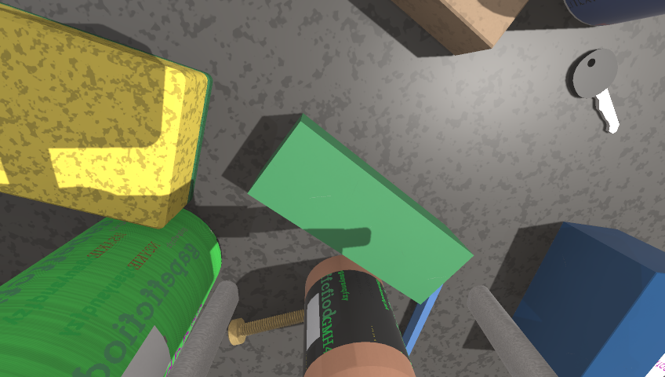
Depth reading at the block @ 357,212? Measure in millimetres. Reply in plain English.
The camera is 125 millimetres from the block @ 357,212.
Depth reading at the key @ 596,82? Measure in millimetres. Reply in plain English.
The camera is 140 millimetres from the key @ 596,82.
Depth reading at the bottle @ 350,324? Measure in millimetres. Reply in plain English.
The camera is 122 millimetres from the bottle @ 350,324.
